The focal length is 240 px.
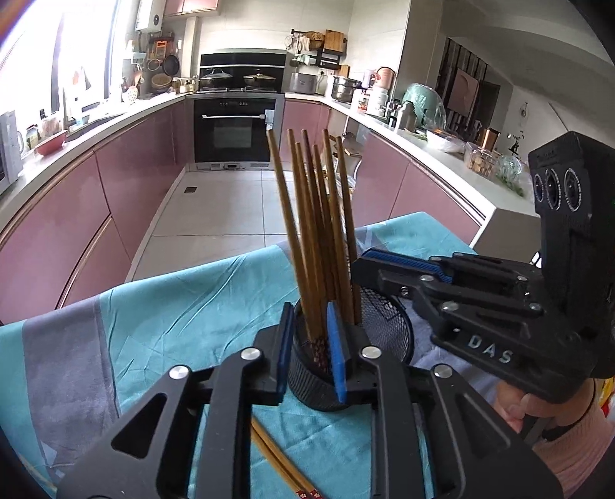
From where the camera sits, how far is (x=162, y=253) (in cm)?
120.6

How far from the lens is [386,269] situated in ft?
0.43

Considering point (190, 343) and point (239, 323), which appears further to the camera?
point (239, 323)

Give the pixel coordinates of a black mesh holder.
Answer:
[384,319]

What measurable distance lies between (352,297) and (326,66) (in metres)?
2.68

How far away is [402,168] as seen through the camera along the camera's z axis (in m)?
0.84

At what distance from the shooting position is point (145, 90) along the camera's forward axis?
144.4 cm

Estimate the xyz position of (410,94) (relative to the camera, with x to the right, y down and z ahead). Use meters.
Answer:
(0.643, -0.982, 1.175)

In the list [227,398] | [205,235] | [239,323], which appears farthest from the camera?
[205,235]

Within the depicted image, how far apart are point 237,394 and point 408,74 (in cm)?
181.0

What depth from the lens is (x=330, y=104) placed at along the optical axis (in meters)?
1.56

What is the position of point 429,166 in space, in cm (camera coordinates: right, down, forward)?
(39.3, -26.8, 67.4)

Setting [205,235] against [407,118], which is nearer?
[407,118]

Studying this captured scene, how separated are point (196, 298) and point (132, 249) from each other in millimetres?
1127

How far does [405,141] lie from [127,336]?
37.72 inches

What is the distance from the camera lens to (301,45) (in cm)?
176.8

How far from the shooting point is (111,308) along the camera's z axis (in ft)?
0.64

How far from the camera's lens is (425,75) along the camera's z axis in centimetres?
119.2
